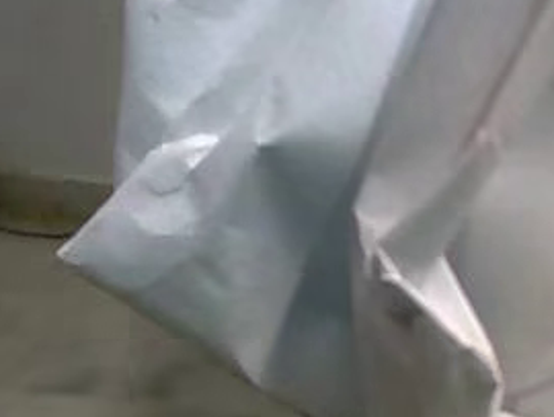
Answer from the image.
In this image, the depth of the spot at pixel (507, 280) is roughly 6 cm.
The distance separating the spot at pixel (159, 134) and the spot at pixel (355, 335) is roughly 4 cm.
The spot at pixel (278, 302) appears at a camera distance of 7 cm.
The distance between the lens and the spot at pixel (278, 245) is 7 cm.
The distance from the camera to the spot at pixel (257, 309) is 7 cm.
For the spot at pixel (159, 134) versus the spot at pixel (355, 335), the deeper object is the spot at pixel (159, 134).
